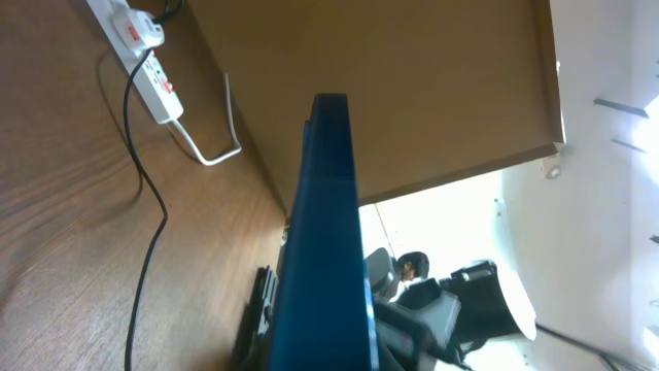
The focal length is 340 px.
As far as I can tell, the point at (291, 28) is 31.4 inches from the camera.
The distance between the lens and the point at (285, 148) is 36.5 inches.
The scene depth at the point at (371, 174) is 37.3 inches.
The scene depth at the point at (615, 184) is 103.9 inches.
The point at (407, 179) sits 37.2 inches from the camera.
